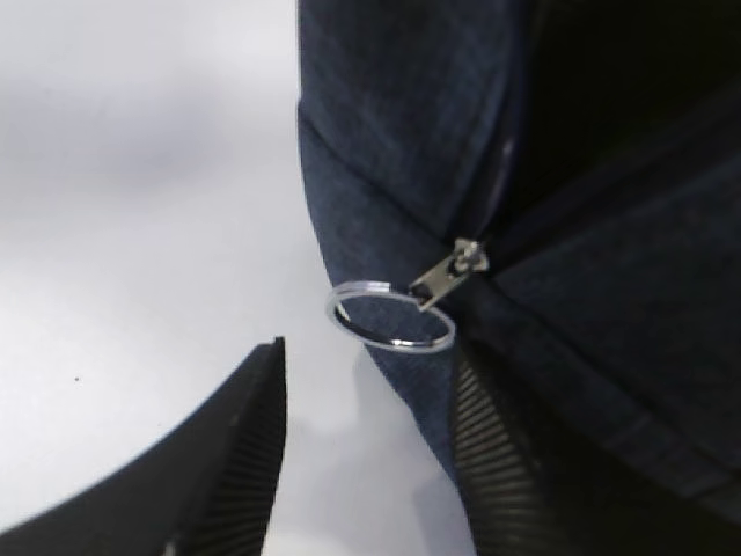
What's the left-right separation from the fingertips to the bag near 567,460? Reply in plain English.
The left/right displacement of the bag near 567,460 relative to the tool tip is 2.5 cm right.

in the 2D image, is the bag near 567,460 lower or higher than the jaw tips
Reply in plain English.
The bag near 567,460 is lower in the 2D image.

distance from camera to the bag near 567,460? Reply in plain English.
The camera sees the bag near 567,460 at a depth of 7.5 cm.

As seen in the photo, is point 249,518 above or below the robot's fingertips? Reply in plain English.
In the photo, point 249,518 is below the robot's fingertips.

